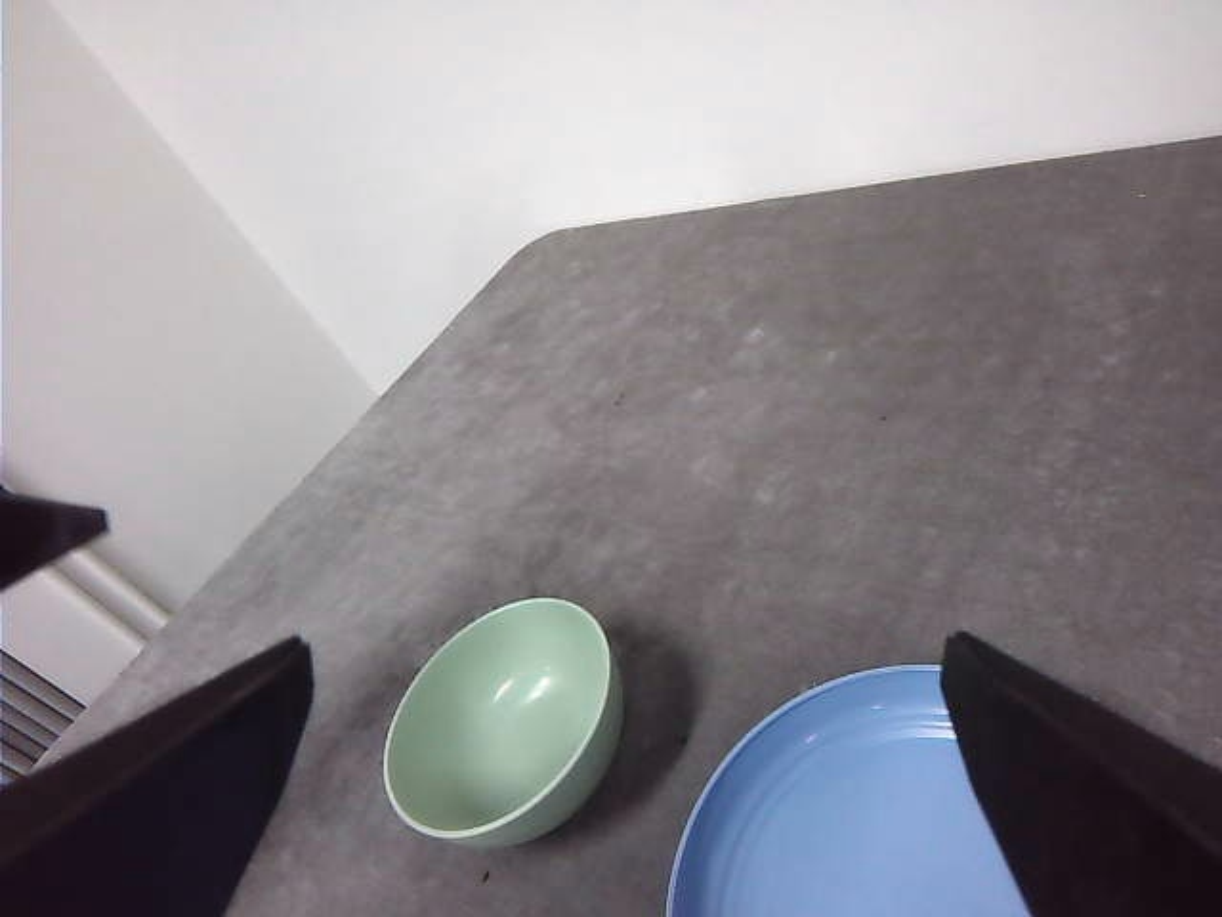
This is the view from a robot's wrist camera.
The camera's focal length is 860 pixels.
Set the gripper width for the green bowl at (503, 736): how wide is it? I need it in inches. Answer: ~5.3 inches
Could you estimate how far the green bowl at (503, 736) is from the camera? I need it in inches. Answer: ~20.0 inches
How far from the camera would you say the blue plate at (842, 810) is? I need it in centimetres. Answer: ~38.5 centimetres
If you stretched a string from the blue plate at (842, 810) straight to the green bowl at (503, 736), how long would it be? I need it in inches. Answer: ~8.3 inches
